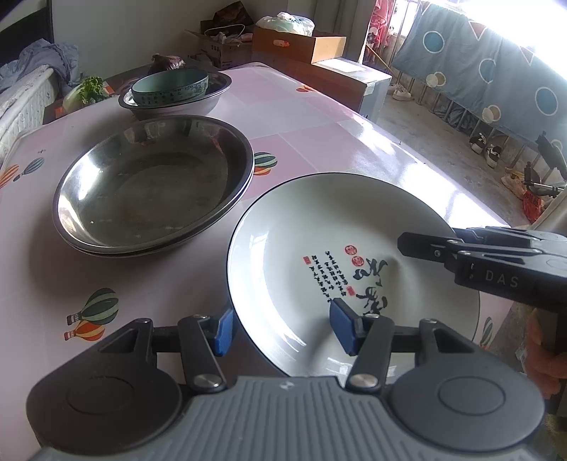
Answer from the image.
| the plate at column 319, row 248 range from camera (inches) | 7.6 |
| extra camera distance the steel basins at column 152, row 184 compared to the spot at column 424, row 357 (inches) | 6.6 |
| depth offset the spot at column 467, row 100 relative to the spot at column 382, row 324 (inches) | 56.7 |
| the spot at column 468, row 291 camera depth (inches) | 6.0 |
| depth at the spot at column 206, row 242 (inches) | 8.1 |
